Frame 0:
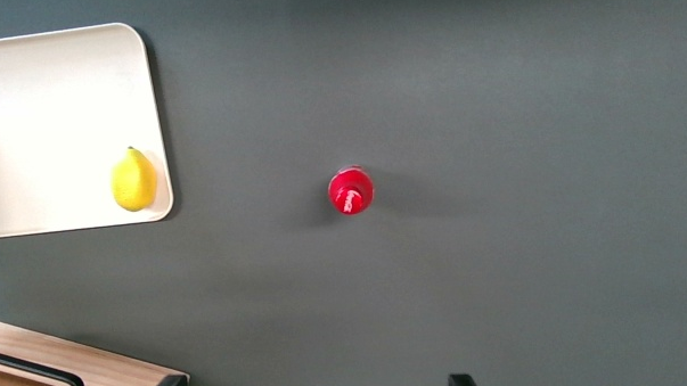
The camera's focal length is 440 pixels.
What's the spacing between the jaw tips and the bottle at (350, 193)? 35.3 centimetres
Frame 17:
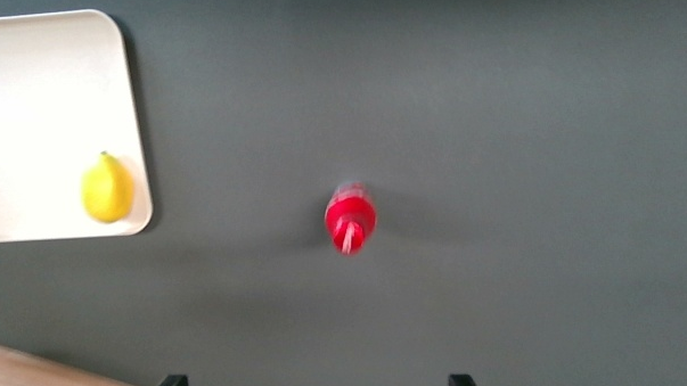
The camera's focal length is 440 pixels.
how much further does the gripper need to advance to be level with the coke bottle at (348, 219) 26.8 centimetres
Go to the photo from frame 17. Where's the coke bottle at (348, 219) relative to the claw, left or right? right
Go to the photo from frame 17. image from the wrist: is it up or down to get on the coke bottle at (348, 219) up
